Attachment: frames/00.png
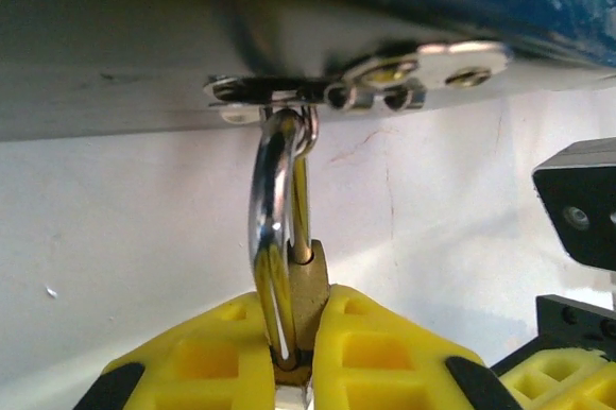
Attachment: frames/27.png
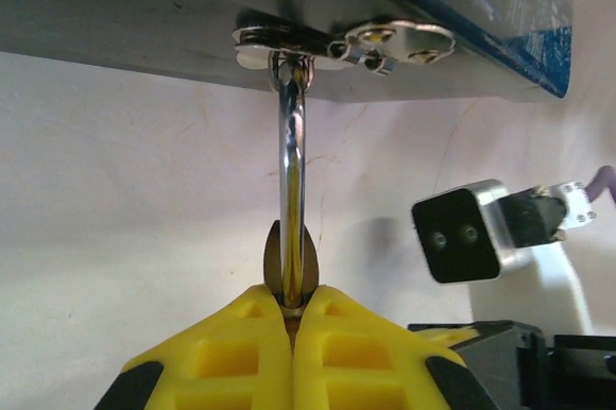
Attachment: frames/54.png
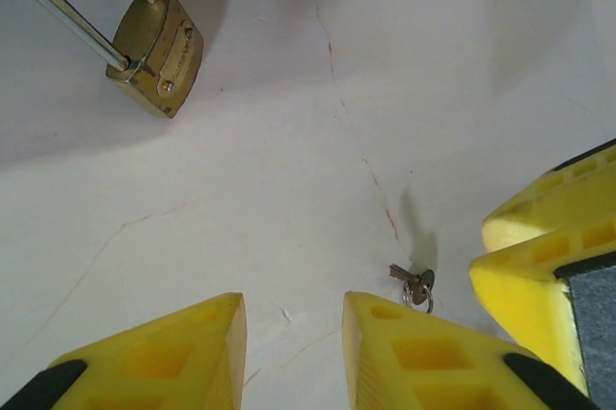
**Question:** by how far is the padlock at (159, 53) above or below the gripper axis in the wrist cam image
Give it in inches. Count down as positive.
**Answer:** -1.9

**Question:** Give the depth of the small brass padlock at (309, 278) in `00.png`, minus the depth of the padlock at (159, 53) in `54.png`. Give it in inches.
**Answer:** -1.0

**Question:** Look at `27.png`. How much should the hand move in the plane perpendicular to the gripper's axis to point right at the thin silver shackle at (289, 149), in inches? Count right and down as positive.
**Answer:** [-0.1, -1.6]

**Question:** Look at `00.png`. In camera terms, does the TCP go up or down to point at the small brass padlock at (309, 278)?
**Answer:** up

